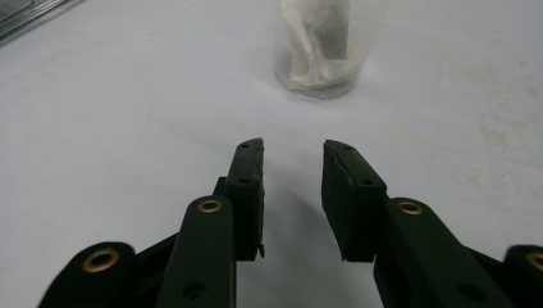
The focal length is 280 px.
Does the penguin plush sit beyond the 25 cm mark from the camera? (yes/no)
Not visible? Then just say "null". null
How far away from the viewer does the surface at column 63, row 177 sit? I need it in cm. 12.3
